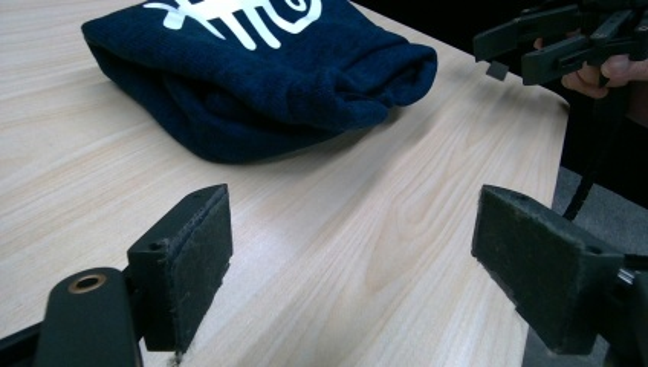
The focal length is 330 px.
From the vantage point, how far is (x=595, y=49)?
22.7 centimetres

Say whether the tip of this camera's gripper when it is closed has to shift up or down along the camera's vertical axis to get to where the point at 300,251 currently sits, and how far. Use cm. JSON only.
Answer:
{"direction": "down", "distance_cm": 2.5}

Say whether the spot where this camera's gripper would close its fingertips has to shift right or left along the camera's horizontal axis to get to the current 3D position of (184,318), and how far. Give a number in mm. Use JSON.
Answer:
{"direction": "left", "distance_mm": 39}

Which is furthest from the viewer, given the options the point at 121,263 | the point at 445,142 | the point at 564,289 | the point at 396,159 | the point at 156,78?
the point at 445,142

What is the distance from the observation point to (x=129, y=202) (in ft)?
0.512

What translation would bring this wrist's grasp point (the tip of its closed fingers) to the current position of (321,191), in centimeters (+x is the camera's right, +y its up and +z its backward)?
(-1.1, 0.3, -7.4)

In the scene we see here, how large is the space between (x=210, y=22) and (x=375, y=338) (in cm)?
20.4

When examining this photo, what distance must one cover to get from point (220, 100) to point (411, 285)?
5.07 inches

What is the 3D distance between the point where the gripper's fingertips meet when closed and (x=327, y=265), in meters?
0.052

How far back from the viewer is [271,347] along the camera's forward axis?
125 millimetres

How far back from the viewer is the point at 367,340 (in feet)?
0.442

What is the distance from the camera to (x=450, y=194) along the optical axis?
0.684ft

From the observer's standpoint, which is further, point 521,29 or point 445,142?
point 521,29

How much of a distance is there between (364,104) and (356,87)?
0.023 meters

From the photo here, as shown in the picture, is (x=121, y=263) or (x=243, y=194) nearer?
(x=121, y=263)

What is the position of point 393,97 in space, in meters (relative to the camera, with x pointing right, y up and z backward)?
(0.045, 0.056, -0.213)

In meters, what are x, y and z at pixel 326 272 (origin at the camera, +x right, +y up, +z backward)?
(0.001, -0.041, -0.152)

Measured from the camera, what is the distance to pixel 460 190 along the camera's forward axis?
214mm

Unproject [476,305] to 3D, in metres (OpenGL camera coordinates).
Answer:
(0.072, -0.057, -0.156)

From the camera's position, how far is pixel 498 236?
0.085 meters

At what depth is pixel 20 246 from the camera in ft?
0.432

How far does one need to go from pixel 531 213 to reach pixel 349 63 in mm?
178

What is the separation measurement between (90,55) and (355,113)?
0.203 meters

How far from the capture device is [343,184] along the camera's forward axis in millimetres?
195

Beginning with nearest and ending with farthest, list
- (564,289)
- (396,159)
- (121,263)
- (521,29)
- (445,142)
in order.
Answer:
(564,289)
(121,263)
(396,159)
(445,142)
(521,29)

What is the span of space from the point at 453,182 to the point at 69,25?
311 millimetres

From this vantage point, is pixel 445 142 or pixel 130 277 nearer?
pixel 130 277
